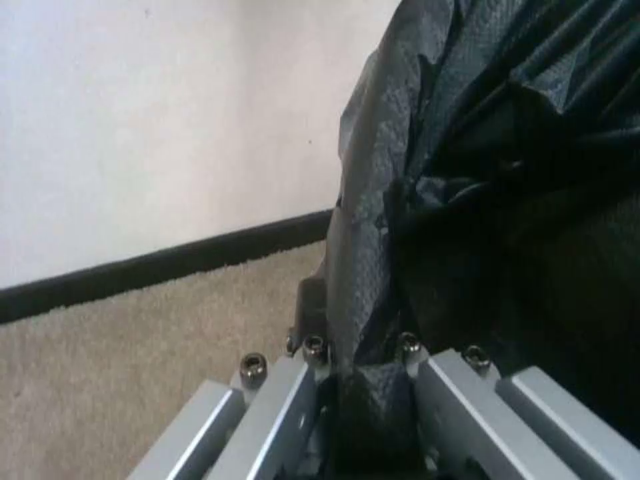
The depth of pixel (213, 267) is 58.8 cm.
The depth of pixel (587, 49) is 13.5 cm.
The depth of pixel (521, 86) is 13.7 cm.
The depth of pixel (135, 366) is 49.0 cm.
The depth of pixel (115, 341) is 51.1 cm.
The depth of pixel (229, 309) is 54.8 cm.
